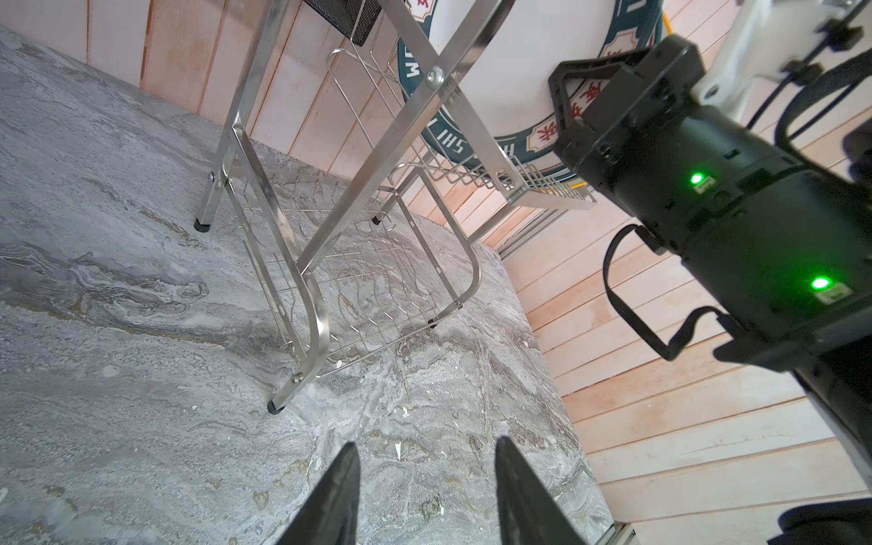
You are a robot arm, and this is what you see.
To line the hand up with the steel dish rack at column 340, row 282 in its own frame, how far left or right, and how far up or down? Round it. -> 14 centimeters to the left and 13 centimeters down
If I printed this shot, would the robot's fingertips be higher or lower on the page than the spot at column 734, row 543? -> higher
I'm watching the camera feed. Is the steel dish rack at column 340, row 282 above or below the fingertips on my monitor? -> above
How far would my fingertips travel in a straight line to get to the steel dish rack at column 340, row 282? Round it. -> 41 centimeters
